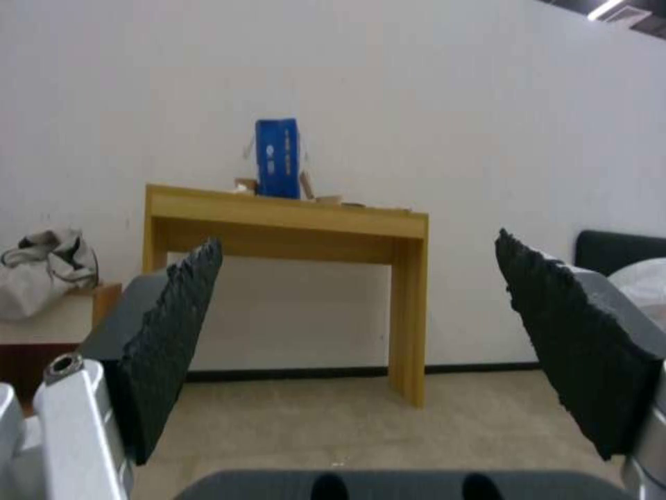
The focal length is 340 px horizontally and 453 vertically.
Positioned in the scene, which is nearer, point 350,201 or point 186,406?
point 186,406

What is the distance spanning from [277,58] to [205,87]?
0.451 metres

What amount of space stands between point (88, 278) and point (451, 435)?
1.618 m

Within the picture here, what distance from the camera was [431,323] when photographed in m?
2.266

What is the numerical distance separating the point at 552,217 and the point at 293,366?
2089mm

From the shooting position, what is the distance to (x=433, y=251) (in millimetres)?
2290

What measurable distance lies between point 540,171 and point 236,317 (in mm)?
2313

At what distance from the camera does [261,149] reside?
167.0cm

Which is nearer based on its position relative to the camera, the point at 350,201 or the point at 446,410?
the point at 446,410

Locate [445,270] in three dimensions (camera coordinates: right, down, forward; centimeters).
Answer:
(75.8, 10.4, 230.7)

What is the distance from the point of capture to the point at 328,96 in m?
2.129

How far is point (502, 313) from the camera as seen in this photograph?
240.4 cm

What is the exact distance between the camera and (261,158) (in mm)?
1671

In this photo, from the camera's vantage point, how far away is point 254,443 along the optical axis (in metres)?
1.349

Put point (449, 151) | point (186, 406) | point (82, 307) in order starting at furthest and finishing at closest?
point (449, 151), point (186, 406), point (82, 307)

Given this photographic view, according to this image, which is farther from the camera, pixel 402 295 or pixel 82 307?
pixel 402 295

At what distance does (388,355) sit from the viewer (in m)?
2.194

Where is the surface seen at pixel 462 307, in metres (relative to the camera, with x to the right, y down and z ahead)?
(0.886, 0.296, 2.328)

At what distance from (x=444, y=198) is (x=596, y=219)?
1.356 m

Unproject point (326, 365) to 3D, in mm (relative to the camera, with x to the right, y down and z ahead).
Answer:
(-47, 536, 2094)

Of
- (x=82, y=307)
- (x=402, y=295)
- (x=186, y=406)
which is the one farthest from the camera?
(x=402, y=295)

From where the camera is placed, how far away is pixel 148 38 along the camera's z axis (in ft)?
6.162

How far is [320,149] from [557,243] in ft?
6.179
